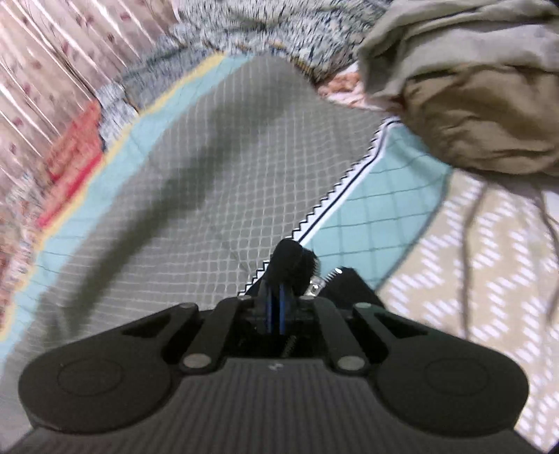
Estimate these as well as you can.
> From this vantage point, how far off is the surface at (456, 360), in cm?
4.7 centimeters from the camera.
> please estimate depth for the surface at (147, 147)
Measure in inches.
12.6 inches from the camera.
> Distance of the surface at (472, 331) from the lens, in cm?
Close to 12.8 centimeters.
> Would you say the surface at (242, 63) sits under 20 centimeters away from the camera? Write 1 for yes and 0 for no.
0
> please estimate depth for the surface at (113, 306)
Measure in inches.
It's roughly 11.5 inches from the lens.
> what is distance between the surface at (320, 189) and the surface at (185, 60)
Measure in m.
I'd say 0.466 meters.
